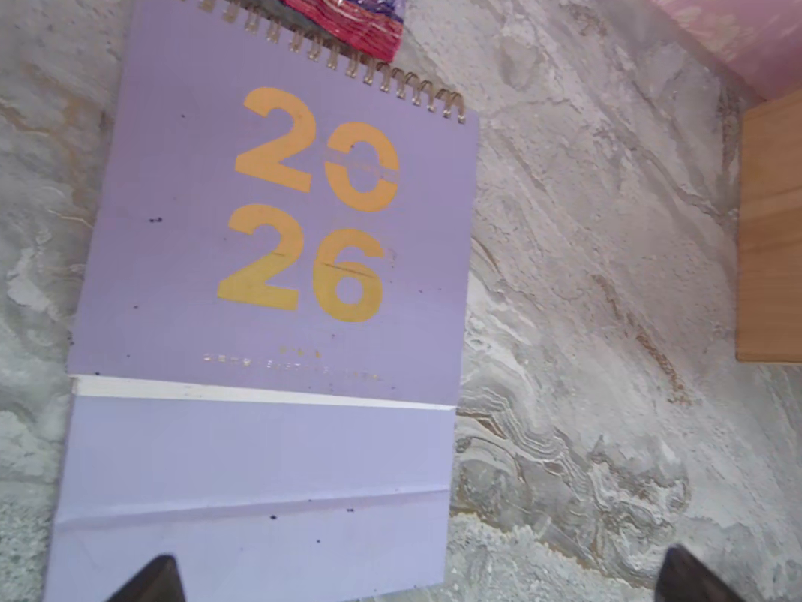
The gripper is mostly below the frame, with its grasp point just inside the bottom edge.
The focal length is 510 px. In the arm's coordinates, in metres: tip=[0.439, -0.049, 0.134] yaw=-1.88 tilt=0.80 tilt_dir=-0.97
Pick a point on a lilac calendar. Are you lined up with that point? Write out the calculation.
Lilac calendar: pixel (271, 235)
Going straight down, the gripper lands at: (259, 467)
Offset right in the image ≈ -0.002 m
Offset up in the image ≈ 0.082 m
Image right, in the arm's axes = (cos(yaw), sin(yaw)) = (cos(-1.88), sin(-1.88)) = (-0.304, -0.953)
Image up, in the arm's axes = (-sin(yaw), cos(yaw)) = (0.953, -0.304)
Move = offset right × image right + offset up × image up = -0.002 × (-0.304, -0.953) + 0.082 × (0.953, -0.304) = (0.079, -0.023) m
Target = tip + move = (0.439, -0.049) + (0.079, -0.023) = (0.518, -0.072) m
Length of the move = √(0.079² + (-0.023)²) = 0.082 m
Lined up (within 0.02 m)? 0.082 ≥ 0.02, so no
